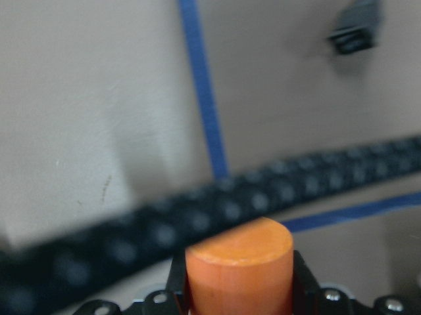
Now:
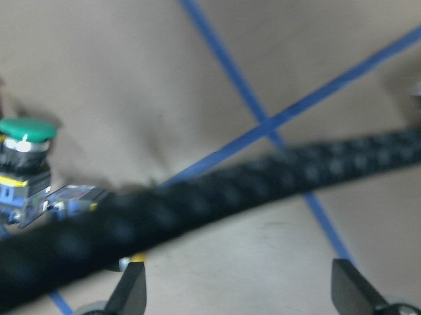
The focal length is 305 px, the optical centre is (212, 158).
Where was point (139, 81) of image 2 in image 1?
[99, 128]
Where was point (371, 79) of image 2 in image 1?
[383, 226]
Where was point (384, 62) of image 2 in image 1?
[404, 212]
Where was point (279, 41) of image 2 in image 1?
[293, 143]
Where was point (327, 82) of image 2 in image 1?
[332, 211]
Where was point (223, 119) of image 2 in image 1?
hidden
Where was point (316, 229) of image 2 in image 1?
out of view
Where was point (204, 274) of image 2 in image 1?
out of view
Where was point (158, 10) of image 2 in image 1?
[157, 50]
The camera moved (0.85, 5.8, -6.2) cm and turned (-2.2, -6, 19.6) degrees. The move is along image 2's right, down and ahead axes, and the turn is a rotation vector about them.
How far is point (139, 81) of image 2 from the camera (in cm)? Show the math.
In image 1: (99, 128)
Lens distortion: small
Corrected for the turn = (99, 128) rotated by (2.2, 6, -19.6) degrees = (128, 151)
Shift in y = 151 - 81 = 70 px
Pixels from centre = 151 - 158 = -7 px
Depth = (focal length * move down - pixels from centre * move ahead) / shift = (305 * 5.8 - (-7) * (-6.2)) / 70 = (1769 - 43.4) / 70 = 1725.6 / 70 = 24.7 cm
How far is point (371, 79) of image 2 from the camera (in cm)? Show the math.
In image 1: (383, 226)
Lens distortion: small
Corrected for the turn = (383, 226) rotated by (2.2, 6, -19.6) degrees = (439, 148)
Shift in y = 148 - 79 = 69 px
Pixels from centre = 148 - 158 = -10 px
Depth = (focal length * move down - pixels from centre * move ahead) / shift = (305 * 5.8 - (-10) * (-6.2)) / 69 = (1769 - 62) / 69 = 1707 / 69 = 24.7 cm
